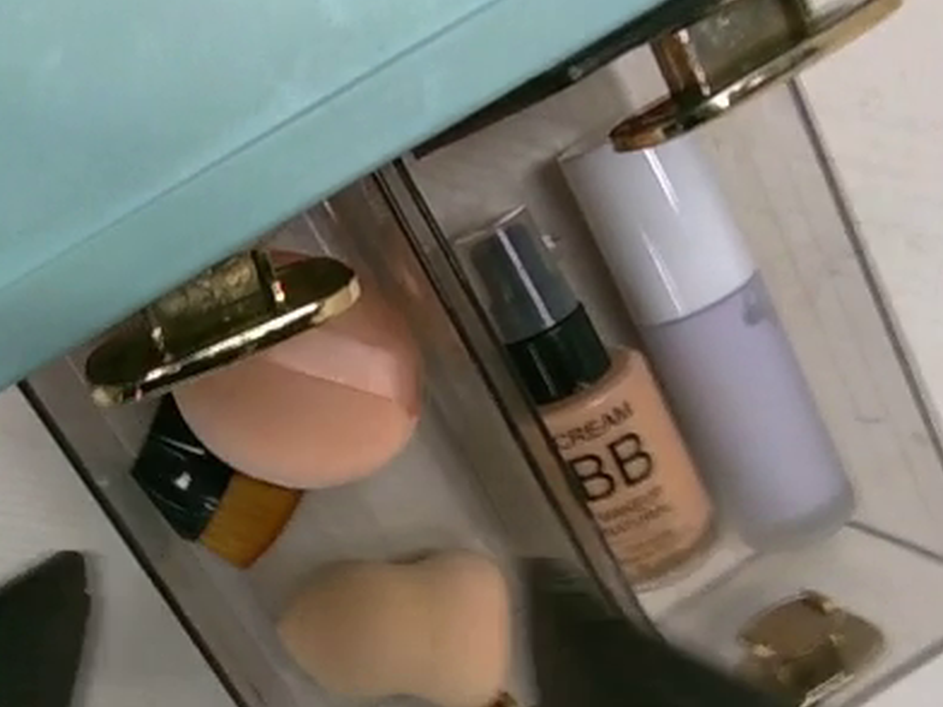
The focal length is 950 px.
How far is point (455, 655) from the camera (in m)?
0.22
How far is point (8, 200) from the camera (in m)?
0.09
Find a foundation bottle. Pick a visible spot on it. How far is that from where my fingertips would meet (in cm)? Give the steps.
Where the fingertips would meet: pixel (301, 577), depth ≈ 14.9 cm
Foundation bottle: pixel (619, 438), depth ≈ 21.8 cm
Ahead = object depth - fingertip depth = 21.8 - 14.9 = 6.9 cm
Right of the fingertips ≈ 7.1 cm
Down from the fingertips ≈ -2.4 cm
Total distance = √(ahead² + right² + down²) = √(6.9² + 7.1² + (-2.4)²) = 10.2 cm
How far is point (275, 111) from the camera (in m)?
0.09
